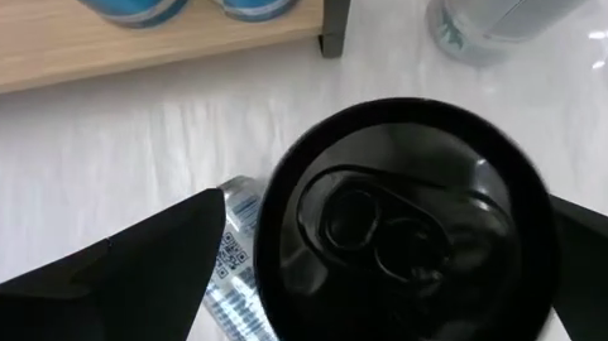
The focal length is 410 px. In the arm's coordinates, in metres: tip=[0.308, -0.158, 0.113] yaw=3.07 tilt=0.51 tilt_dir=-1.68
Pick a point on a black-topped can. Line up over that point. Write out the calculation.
Black-topped can: pixel (410, 238)
Where the gripper would land: (368, 205)
Error right in the picture ≈ 0.004 m
Error up in the picture ≈ -0.005 m
Picture right, in the arm's axes = (cos(yaw), sin(yaw)) = (cos(3.07), sin(3.07)) = (-0.997, 0.072)
Picture up, in the arm's axes = (-sin(yaw), cos(yaw)) = (-0.072, -0.997)
Move = error right × picture right + error up × picture up = 0.004 × (-0.997, 0.072) + (-0.005) × (-0.072, -0.997) = (-0.004, 0.005) m
Goal = tip + move = (0.308, -0.158) + (-0.004, 0.005) = (0.304, -0.153) m
Length of the move = √((-0.004)² + 0.005²) = 0.006 m
Already lined up (within 0.02 m)? 0.006 < 0.02, so yes
